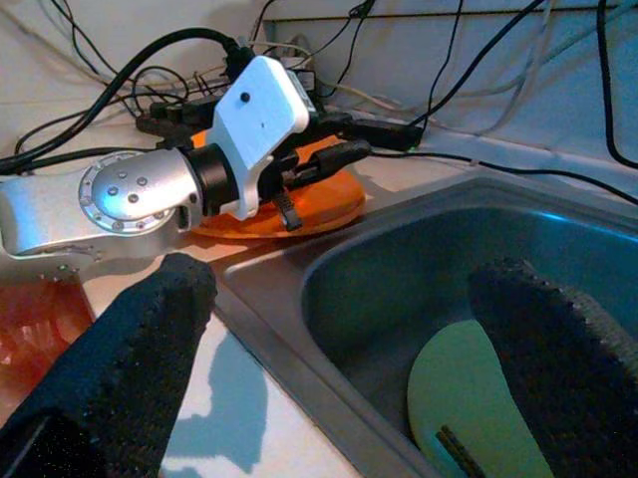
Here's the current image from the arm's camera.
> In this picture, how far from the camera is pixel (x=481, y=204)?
45.8 centimeters
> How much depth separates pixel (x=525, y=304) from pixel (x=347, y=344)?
33.1 centimeters
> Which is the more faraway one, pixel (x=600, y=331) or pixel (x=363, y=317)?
pixel (x=363, y=317)
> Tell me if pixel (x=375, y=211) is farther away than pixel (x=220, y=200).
yes
